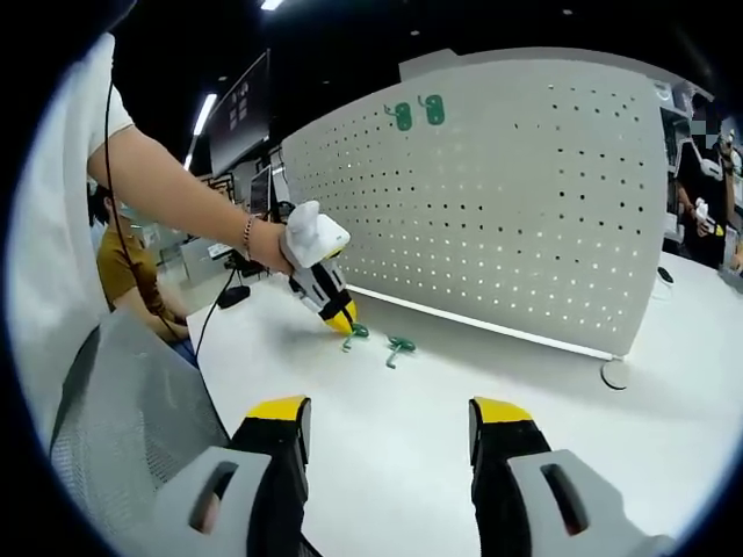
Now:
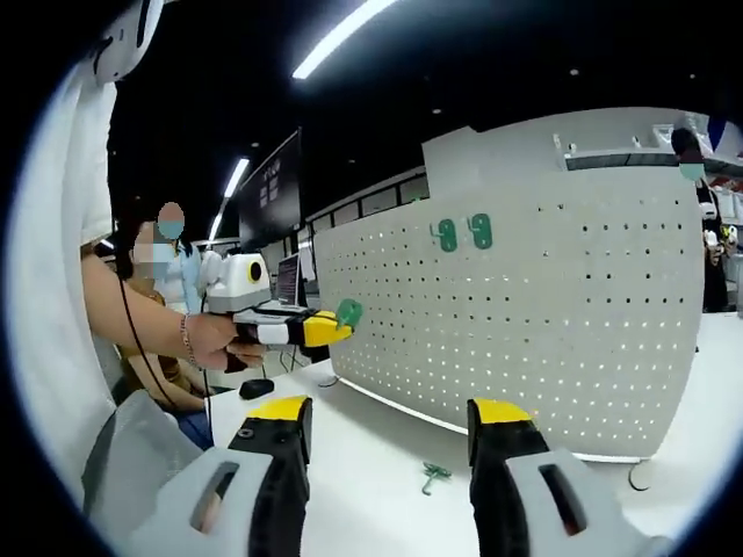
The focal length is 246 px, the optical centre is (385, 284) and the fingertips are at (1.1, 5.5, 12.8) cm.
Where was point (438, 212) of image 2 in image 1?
[395, 99]
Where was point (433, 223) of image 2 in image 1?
[390, 107]
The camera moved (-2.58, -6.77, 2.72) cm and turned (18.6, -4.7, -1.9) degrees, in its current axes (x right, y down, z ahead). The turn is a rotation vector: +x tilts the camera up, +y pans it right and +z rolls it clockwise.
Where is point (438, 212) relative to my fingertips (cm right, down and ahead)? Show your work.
In image 1: (395, 99)
Lens distortion: large, but it has little effect on this depth
Without the rotation = (395, 99) rotated by (-18.6, 4.7, 1.9) degrees = (416, 202)
Parallax in x = 416 - 438 = -22 px
Pixels from centre = 416 - 385 = 31 px
Depth = (focal length * move right - pixels from centre * move ahead) / parallax = (246 * (-2.58) - 31 * 2.72) / (-22) = (-634.68 - 84.32) / (-22) = -719 / (-22) = 32.7 cm
Right of the camera: about 7.4 cm
Down from the camera: about -10.0 cm
Offset = (right, down, depth) - fingertips = (7.4, -10.0, 32.7) - (1.1, 5.5, 12.8) = (6.3, -15.5, 19.9) cm
Is that point where the fingertips would close? no
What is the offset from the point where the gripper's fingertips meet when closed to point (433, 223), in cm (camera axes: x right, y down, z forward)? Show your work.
In image 1: (390, 107)
Lens distortion: large, but it has little effect on this depth
Without the rotation = (390, 107) rotated by (-18.6, 4.7, 1.9) degrees = (412, 208)
Parallax in x = 412 - 433 = -21 px
Pixels from centre = 412 - 385 = 27 px
Depth = (focal length * move right - pixels from centre * move ahead) / parallax = (246 * (-2.58) - 27 * 2.72) / (-21) = (-634.68 - 73.44) / (-21) = -708.12 / (-21) = 33.7 cm
Right of the camera: about 6.9 cm
Down from the camera: about -8.7 cm
Offset = (right, down, depth) - fingertips = (6.9, -8.7, 33.7) - (1.1, 5.5, 12.8) = (5.8, -14.2, 20.9) cm
Is that point where the fingertips would close? no
